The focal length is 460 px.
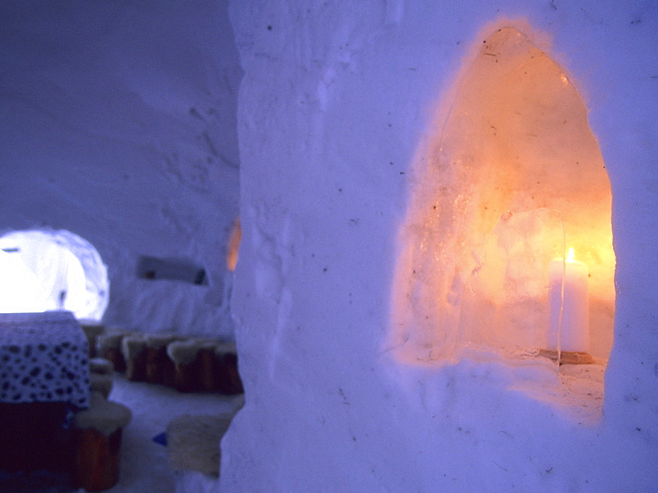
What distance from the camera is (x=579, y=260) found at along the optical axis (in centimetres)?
129

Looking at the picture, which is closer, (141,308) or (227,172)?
(227,172)

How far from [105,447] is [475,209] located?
2.47 m

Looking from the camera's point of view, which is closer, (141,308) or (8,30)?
(8,30)

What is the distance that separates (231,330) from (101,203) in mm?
2211

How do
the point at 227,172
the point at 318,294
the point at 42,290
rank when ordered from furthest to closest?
the point at 42,290 > the point at 227,172 > the point at 318,294

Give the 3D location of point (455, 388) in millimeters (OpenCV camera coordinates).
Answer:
(280, 316, 1021)

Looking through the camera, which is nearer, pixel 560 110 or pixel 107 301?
pixel 560 110

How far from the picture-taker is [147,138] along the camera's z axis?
4325 mm

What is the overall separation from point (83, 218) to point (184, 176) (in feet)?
6.50

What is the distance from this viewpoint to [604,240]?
1247mm

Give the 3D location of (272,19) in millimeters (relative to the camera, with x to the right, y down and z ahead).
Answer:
(-196, -791, 1596)

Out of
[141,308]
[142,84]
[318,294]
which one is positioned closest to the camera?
[318,294]

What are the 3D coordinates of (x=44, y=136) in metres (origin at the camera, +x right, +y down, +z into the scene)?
(-2.75, -1.07, 4.34)

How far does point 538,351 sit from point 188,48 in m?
2.87

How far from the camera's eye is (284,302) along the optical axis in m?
1.43

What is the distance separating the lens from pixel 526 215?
52.3 inches

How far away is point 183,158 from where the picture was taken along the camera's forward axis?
180 inches

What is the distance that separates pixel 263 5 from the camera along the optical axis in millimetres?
1654

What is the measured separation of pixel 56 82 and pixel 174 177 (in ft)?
4.75

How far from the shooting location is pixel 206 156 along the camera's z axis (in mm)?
4435

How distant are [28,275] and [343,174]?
1220 cm

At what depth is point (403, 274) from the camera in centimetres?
119
